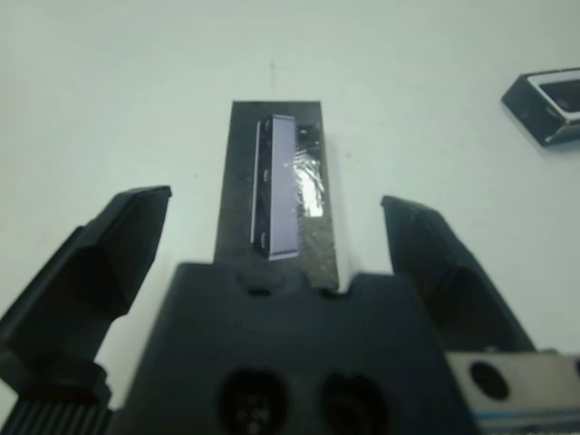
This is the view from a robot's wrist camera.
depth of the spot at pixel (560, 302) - 128 millimeters.
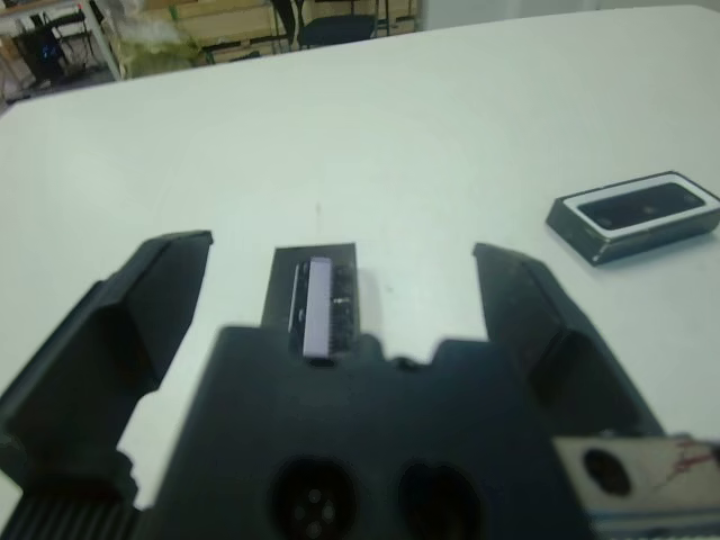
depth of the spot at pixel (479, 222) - 251 millimeters.
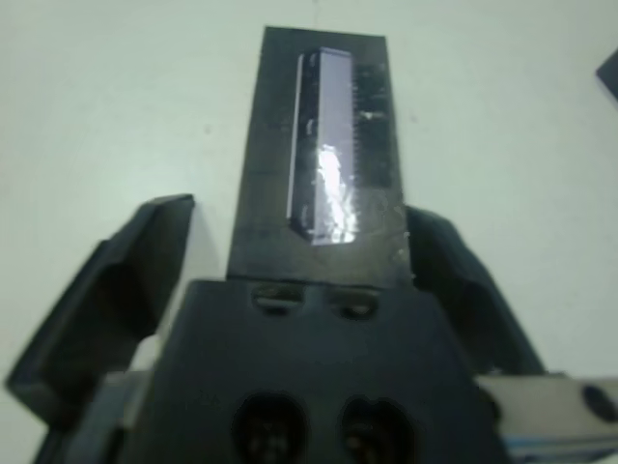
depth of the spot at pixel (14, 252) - 106 millimeters.
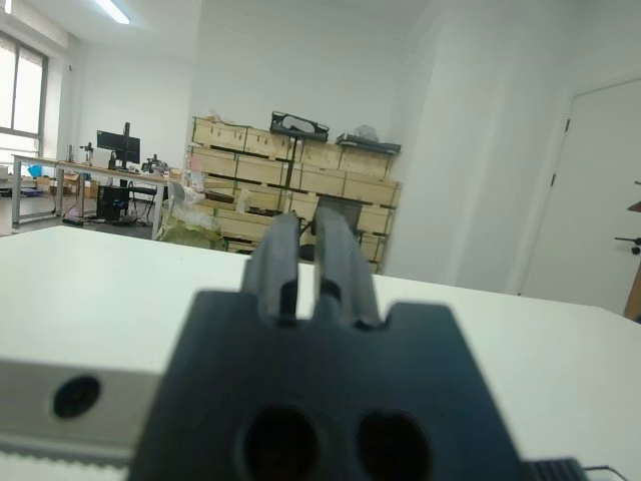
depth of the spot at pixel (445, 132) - 2803 millimeters.
